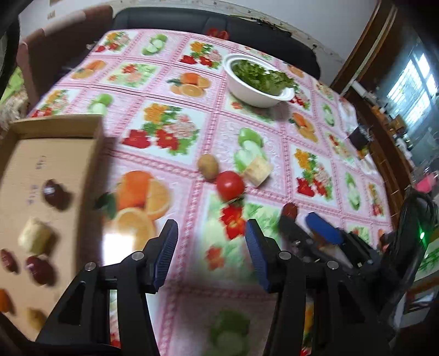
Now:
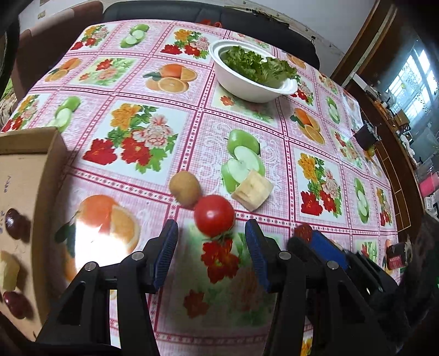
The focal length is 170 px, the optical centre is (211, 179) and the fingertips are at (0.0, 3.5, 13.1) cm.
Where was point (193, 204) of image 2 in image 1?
[214, 178]
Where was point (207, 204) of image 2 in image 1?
[225, 177]
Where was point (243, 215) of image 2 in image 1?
[251, 190]
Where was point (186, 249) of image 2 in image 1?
[208, 212]
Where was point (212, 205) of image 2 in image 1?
[229, 178]
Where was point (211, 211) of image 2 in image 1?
[228, 182]
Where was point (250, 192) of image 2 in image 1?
[256, 170]
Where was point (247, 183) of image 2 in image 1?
[254, 164]
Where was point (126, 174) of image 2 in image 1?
[161, 156]
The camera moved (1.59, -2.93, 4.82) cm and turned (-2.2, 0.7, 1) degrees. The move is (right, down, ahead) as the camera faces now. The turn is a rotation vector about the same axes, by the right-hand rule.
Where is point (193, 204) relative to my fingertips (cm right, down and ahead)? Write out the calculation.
Match in image 1: (214, 178)
Lens distortion: small
Without the rotation = (214, 178) rotated by (2.2, -0.7, -1) degrees = (212, 171)
Shift in y = 171 − 204 = -33 px
Pixels from centre = 171 − 179 = -8 px
Depth = (focal length × move down − pixels from centre × move ahead) ÷ shift = (170 × (-2.93) − (-8) × 4.82) ÷ (-33) = (-498.1 − (-38.56)) ÷ (-33) = -459.54 ÷ (-33) = 13.9 cm
Right of the camera = (x − centre x) × depth ÷ focal length = (193 − 211) × 13.9 ÷ 170 = -1.5 cm
Down from the camera = (y − centre y) × depth ÷ focal length = (204 − 179) × 13.9 ÷ 170 = 2.0 cm
Offset = (right, down, depth) − fingertips = (-1.5, 2.0, 13.9) − (0.0, 3.5, 13.1) = (-1.5, -1.5, 0.8) cm
Between the fingers? maybe
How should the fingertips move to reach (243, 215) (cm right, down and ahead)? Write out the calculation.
Match in image 1: (251, 190)
Lens distortion: small
Without the rotation = (251, 190) rotated by (2.2, -0.7, -1) degrees = (249, 183)
Shift in y = 183 − 215 = -32 px
Pixels from centre = 183 − 179 = 4 px
Depth = (focal length × move down − pixels from centre × move ahead) ÷ shift = (170 × (-2.93) − 4 × 4.82) ÷ (-32) = (-498.1 − 19.28) ÷ (-32) = -517.38 ÷ (-32) = 16.2 cm
Right of the camera ≈ 3.2 cm
Down from the camera ≈ 3.6 cm
Offset = (right, down, depth) − fingertips = (3.2, 3.6, 16.2) − (0.0, 3.5, 13.1) = (3.2, 0.1, 3.1) cm
Between the fingers? no
